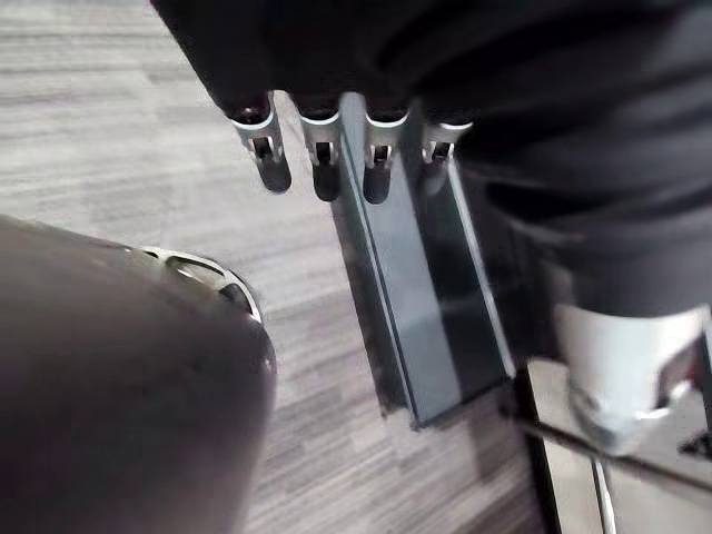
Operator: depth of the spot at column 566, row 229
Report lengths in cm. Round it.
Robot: Approx. 8 centimeters
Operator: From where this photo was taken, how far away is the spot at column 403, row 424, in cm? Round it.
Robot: Approx. 73 centimeters
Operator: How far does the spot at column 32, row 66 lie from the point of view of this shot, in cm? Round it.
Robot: Approx. 48 centimeters
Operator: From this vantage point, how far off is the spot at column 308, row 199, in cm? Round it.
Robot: Approx. 66 centimeters
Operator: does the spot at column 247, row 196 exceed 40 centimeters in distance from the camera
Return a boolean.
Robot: True
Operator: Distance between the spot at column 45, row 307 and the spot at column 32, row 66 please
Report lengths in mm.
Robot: Approx. 610 millimeters
